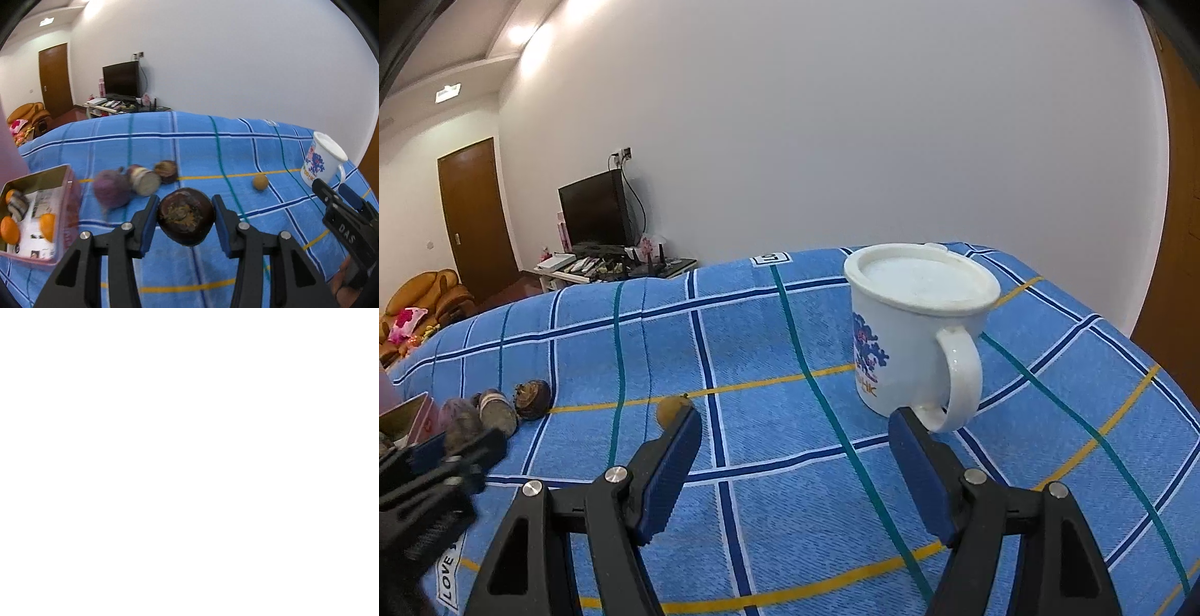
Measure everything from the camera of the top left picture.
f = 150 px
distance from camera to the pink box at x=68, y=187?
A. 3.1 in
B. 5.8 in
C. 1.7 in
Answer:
B.
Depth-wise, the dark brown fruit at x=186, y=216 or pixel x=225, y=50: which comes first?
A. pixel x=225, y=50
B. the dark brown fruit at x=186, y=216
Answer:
B.
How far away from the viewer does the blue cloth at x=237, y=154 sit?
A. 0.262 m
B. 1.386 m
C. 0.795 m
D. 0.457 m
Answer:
A.
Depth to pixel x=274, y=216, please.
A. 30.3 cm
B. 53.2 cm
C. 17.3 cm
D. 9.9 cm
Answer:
C.
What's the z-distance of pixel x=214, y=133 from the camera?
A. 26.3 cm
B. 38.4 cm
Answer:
A.
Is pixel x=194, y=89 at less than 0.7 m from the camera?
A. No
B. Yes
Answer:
A.
